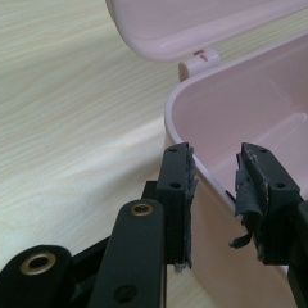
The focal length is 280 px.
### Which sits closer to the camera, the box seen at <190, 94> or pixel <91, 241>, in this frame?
The box seen at <190, 94>

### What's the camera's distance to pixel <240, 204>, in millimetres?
Approx. 79 mm

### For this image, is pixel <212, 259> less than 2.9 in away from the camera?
No

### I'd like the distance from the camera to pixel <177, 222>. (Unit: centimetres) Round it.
Approx. 7 cm

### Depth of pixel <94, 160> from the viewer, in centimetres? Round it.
Approx. 24 cm

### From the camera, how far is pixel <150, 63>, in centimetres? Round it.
Approx. 31 cm

